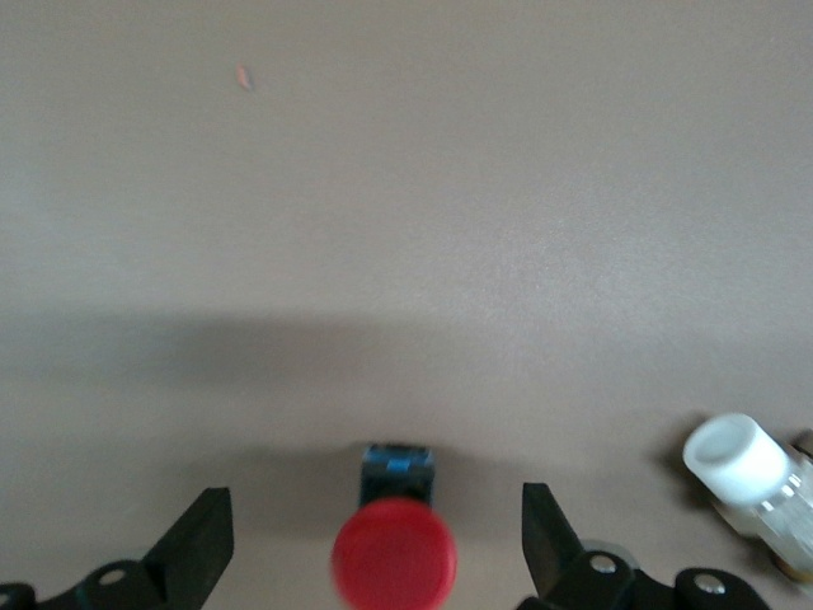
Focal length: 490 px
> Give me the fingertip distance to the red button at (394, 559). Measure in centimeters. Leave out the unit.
2.0
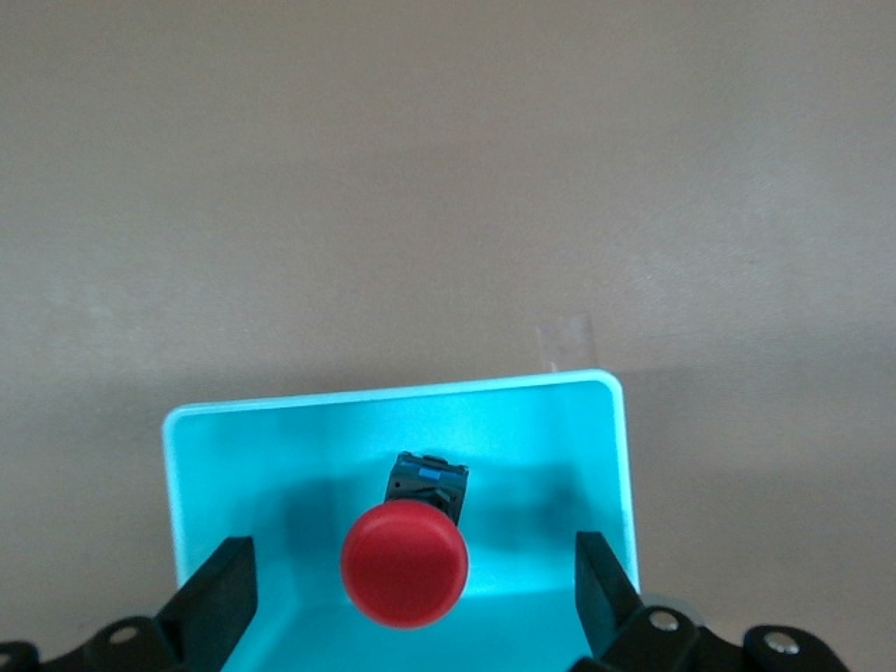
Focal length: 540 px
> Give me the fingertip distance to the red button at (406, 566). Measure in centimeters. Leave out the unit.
0.7
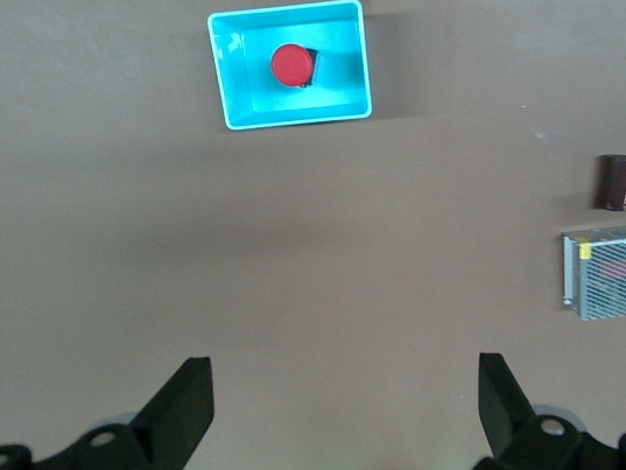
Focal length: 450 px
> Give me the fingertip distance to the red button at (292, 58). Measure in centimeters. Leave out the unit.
32.9
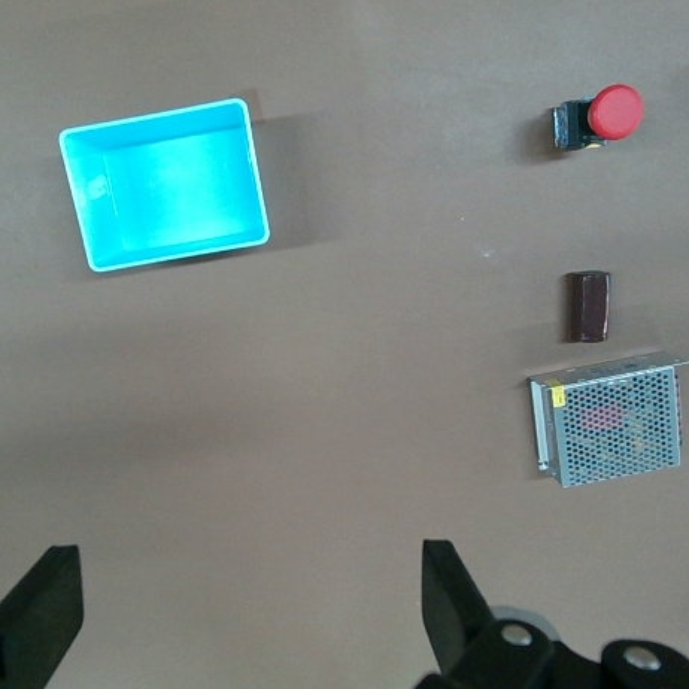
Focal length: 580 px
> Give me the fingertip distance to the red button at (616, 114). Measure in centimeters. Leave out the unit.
42.6
